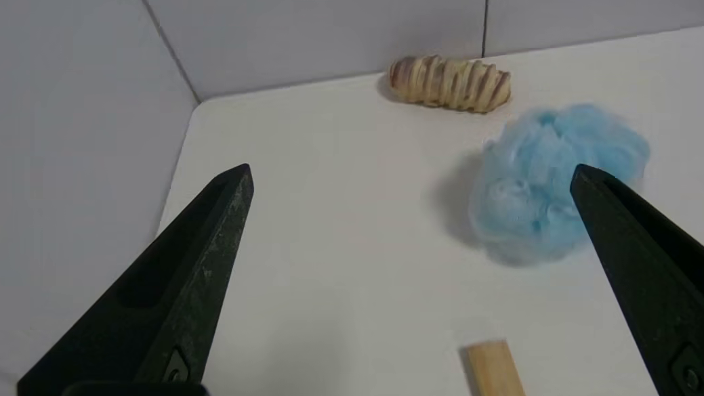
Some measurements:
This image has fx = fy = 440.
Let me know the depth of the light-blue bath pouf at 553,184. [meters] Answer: 0.310 m
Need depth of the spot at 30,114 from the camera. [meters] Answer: 0.328 m
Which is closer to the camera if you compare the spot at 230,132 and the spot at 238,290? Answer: the spot at 238,290
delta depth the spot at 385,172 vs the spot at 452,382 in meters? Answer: 0.130 m
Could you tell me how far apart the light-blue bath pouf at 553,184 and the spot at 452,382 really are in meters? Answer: 0.167 m
